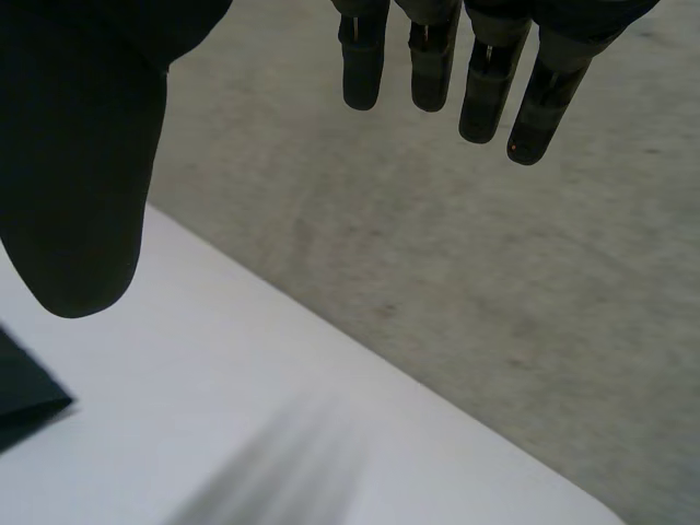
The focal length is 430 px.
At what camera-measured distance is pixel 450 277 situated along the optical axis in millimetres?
648

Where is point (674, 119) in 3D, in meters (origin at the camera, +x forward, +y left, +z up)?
(0.544, -0.419, 0.178)

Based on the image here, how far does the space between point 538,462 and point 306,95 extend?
26.00 inches

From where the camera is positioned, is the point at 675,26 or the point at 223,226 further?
the point at 223,226

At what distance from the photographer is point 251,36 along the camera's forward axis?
0.697 meters

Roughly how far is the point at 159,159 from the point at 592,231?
714 mm

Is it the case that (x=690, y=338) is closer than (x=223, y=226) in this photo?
Yes

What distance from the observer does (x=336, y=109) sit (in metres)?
0.670

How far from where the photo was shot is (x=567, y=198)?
59.0 cm

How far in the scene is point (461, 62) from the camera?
61.0 cm

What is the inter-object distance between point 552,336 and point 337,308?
0.324 metres

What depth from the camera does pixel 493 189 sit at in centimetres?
61.7

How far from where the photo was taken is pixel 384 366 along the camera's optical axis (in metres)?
0.665

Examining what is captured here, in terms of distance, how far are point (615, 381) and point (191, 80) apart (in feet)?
2.661

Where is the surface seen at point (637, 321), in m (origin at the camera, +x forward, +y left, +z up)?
(0.580, -0.395, -0.084)

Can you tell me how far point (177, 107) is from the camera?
29.54 inches

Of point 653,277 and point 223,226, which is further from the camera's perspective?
point 223,226

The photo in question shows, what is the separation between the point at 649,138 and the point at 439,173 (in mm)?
271

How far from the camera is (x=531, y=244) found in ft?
2.001

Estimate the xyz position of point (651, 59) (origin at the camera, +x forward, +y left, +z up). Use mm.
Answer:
(545, -390, 255)

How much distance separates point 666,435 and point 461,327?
0.307 m
